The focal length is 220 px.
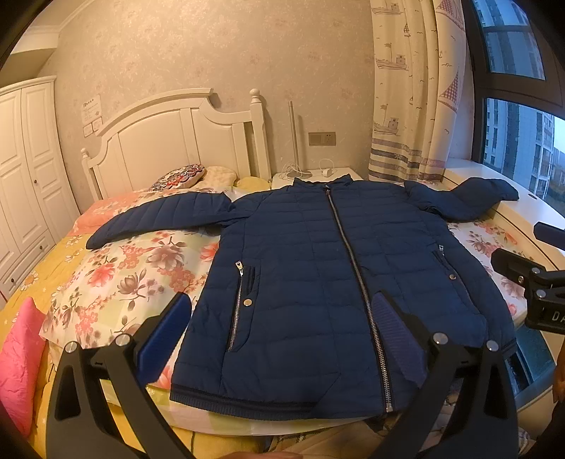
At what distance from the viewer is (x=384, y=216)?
45.4 cm

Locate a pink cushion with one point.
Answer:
(18, 360)

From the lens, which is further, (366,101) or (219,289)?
(366,101)

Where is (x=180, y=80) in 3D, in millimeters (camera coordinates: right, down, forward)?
(-645, -967, 1029)

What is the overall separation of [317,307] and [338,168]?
1.216 metres

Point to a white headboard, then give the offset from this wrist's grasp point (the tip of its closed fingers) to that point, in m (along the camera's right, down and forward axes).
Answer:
(170, 141), offset (-0.728, -0.623, 1.068)

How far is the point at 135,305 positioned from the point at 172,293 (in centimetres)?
7.3

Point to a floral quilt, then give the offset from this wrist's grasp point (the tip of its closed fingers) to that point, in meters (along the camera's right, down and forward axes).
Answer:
[134, 268], offset (-0.288, 0.039, 0.221)

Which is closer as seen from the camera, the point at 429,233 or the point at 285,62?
the point at 429,233

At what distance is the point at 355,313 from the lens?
0.260 metres

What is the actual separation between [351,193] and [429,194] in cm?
22.9

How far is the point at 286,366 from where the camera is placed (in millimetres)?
208

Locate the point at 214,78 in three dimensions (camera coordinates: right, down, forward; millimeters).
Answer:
(-409, -942, 1046)

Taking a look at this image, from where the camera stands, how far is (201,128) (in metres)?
1.175

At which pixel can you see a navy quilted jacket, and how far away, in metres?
(318, 268), 0.344 metres

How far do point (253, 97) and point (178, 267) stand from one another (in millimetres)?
1104

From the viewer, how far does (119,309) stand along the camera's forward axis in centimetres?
27.9

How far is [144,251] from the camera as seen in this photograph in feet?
1.293

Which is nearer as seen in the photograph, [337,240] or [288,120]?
[337,240]

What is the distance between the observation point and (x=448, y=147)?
1.890 feet

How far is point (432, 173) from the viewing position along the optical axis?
65.2 centimetres
